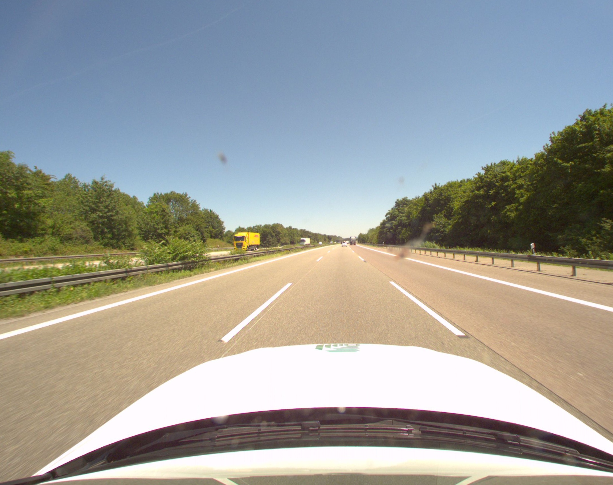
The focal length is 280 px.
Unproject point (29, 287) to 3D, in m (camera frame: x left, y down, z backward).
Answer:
(7.18, 1.15, -8.06)

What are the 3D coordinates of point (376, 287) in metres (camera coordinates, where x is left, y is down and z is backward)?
(-2.36, 1.48, -8.97)

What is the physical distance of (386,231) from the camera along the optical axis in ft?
252

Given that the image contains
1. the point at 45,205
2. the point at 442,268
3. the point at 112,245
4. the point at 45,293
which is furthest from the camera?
the point at 112,245

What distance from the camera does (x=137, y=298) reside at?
27.8ft

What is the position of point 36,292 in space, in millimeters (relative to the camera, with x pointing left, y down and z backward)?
(7223, 1327, -8309)

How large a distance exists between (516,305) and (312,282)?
6.48 meters

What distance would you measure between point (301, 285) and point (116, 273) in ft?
22.1

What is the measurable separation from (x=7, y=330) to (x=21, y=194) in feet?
108

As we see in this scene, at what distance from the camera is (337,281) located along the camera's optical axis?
10570mm

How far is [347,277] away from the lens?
1165cm

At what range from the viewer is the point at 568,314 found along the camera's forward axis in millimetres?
5090

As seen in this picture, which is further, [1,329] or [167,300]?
[167,300]

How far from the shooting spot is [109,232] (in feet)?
133

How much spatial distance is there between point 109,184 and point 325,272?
40633 millimetres

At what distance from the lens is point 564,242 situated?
18.5m

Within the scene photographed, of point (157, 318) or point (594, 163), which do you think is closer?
point (157, 318)

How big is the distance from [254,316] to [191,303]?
96.2 inches

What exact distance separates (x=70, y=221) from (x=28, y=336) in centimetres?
3955

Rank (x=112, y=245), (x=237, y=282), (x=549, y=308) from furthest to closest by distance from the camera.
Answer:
(x=112, y=245) → (x=237, y=282) → (x=549, y=308)

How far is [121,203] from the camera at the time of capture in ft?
162

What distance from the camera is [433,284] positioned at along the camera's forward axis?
9211 millimetres

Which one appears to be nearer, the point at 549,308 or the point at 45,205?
the point at 549,308
